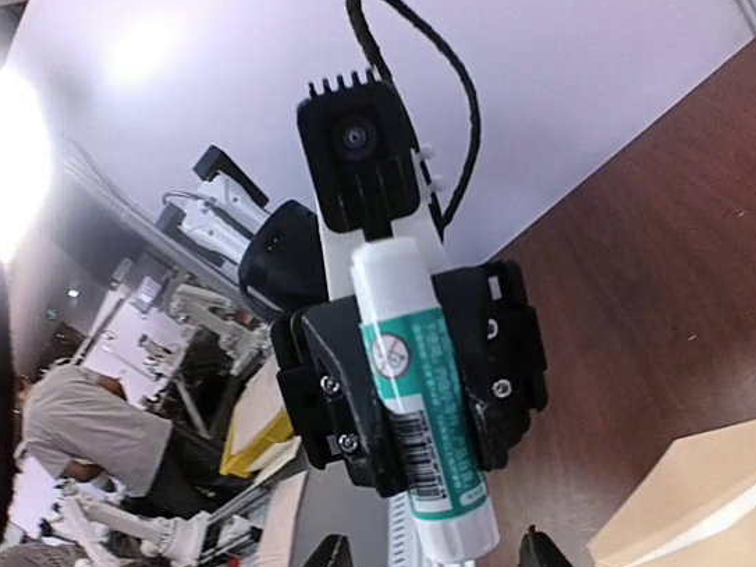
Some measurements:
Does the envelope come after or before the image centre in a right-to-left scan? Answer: before
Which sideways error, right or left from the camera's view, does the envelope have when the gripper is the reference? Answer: right
